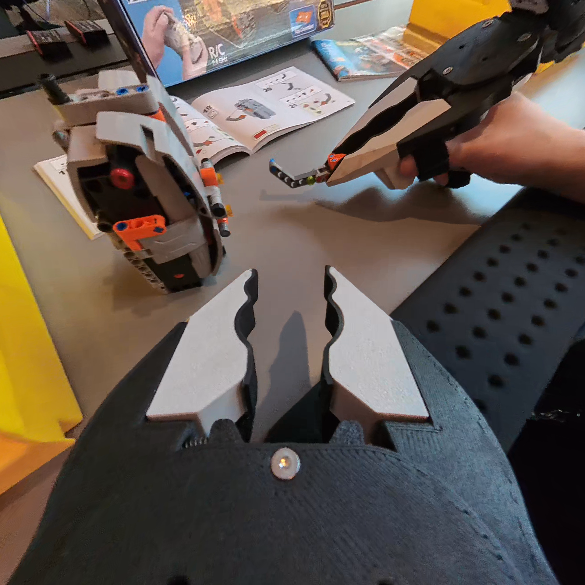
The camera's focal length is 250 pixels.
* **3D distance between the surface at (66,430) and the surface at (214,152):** 25 centimetres
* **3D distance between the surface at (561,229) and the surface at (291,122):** 30 centimetres
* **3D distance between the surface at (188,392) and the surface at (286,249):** 17 centimetres
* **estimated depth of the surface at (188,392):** 7 centimetres
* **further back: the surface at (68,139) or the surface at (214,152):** the surface at (214,152)
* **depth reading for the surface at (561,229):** 22 centimetres
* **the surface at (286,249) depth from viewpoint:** 22 centimetres
